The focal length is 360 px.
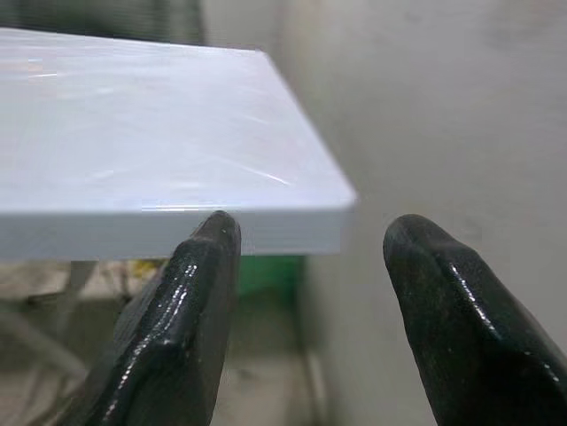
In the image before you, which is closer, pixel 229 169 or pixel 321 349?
pixel 229 169

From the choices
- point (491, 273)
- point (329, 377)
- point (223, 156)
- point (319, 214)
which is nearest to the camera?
point (491, 273)

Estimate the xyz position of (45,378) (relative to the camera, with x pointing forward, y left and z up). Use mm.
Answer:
(894, 587, -427)

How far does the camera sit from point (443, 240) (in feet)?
0.262

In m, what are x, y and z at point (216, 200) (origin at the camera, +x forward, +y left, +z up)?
(0.270, 0.049, 0.005)

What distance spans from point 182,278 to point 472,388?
0.055 meters

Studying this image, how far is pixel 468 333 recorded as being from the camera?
0.204 ft

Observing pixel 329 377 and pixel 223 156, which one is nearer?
pixel 223 156

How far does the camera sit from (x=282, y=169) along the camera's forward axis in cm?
32.5

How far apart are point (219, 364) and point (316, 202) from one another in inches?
8.15

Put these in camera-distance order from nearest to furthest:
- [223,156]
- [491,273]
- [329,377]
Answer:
[491,273] < [223,156] < [329,377]

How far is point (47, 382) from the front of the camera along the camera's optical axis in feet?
2.906

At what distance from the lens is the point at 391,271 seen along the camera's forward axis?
0.097 meters

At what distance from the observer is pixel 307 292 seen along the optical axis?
942 millimetres

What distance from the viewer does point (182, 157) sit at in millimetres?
329

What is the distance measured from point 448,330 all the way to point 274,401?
36.08 inches

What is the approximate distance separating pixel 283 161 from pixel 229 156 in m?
0.051

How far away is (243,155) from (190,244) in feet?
0.916

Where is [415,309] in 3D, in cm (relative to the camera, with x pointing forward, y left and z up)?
(8.2, -3.0, -2.3)

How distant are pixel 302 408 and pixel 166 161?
2.510 feet

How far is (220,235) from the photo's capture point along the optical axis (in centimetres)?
8.3

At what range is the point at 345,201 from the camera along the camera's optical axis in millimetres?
281

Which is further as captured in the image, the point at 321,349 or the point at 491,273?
the point at 321,349
